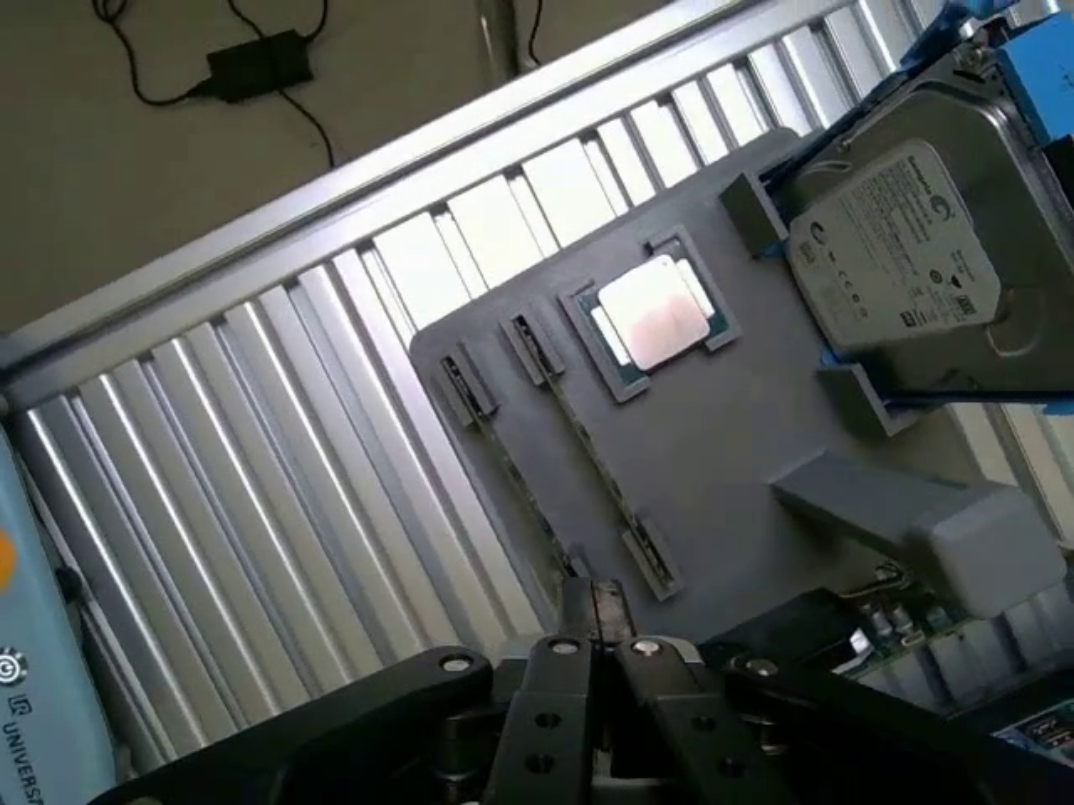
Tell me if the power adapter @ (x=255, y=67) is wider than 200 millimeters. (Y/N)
N
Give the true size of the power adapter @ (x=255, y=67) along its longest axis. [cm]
About 18.8 centimeters
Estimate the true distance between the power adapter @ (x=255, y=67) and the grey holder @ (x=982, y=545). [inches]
About 51.9 inches
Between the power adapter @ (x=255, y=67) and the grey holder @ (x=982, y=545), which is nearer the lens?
The grey holder
